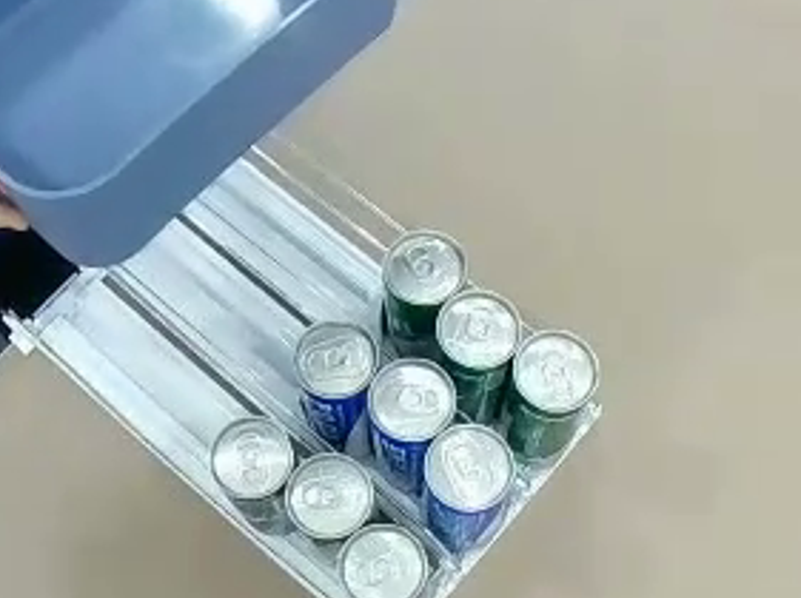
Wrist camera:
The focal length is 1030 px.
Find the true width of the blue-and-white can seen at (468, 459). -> 47 mm.
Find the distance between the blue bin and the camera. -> 586 mm.
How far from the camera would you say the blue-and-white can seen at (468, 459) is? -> 585 mm.
